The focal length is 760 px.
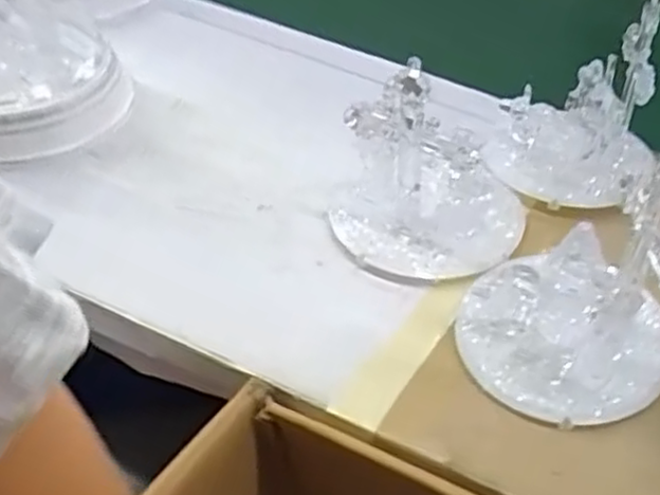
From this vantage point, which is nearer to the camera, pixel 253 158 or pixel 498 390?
pixel 498 390

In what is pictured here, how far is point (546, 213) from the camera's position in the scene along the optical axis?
1.738 ft

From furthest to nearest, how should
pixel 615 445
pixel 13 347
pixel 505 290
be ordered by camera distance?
1. pixel 505 290
2. pixel 615 445
3. pixel 13 347

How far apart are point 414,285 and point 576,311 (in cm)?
10.5

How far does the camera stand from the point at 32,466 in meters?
0.299

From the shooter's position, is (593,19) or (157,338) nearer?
(157,338)

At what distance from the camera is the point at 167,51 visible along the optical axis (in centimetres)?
70.2

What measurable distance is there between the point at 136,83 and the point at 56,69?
6.5 centimetres

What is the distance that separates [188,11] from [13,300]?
579 mm

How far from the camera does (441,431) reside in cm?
40.9

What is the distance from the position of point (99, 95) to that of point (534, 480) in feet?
1.392

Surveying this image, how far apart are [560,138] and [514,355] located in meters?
0.215

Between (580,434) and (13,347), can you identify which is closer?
(13,347)

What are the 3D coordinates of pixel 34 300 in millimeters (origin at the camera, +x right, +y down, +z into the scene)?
(-76, 15, 222)

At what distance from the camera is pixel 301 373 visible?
17.26 inches

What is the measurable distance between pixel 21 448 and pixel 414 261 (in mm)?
261

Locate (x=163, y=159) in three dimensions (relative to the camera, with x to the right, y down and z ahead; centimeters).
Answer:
(-11.4, -6.2, 59.3)

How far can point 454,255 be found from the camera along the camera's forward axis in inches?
19.21

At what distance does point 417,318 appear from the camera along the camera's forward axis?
46.2cm

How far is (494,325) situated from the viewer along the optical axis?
43.8cm

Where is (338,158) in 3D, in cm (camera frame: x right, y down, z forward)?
(0.9, -6.3, 56.0)

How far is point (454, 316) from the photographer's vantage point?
17.99 inches

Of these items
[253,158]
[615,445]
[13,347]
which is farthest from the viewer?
[253,158]
